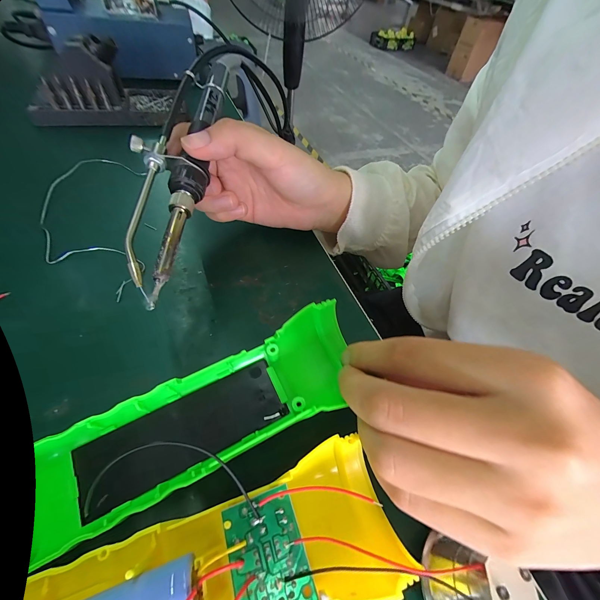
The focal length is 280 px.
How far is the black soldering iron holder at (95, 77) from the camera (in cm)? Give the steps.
Endpoints: (34, 92), (175, 92)
Actual span ≈ 16.0 cm
Span in the image = 175 − 34 = 141 px
Depth = focal length × actual span / span in the image = 280 × 16.0 / 141 = 31.8 cm
